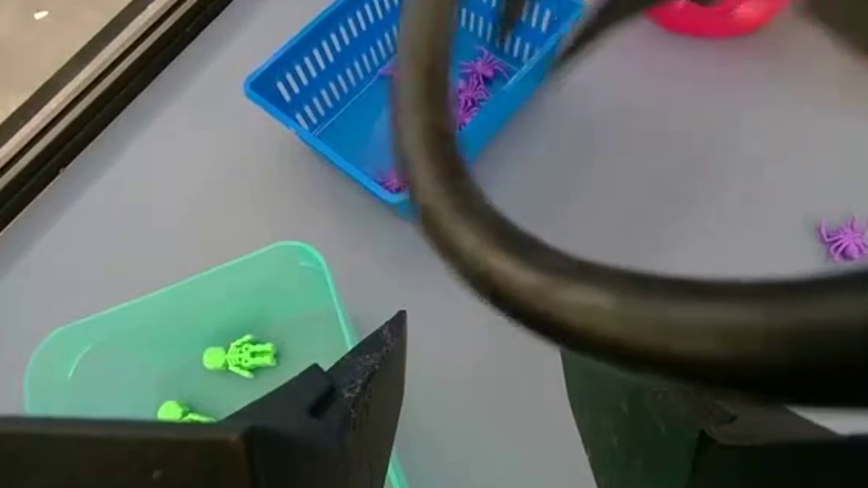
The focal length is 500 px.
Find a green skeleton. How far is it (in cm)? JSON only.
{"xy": [249, 355], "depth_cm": 24.3}
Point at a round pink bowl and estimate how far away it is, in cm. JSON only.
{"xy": [744, 9], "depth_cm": 28.7}
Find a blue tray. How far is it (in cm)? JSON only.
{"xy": [318, 86], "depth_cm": 28.8}
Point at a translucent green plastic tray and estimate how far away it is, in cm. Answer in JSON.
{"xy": [117, 364], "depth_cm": 22.9}
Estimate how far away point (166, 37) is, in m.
0.332
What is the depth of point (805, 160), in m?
0.274
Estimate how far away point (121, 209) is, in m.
0.299
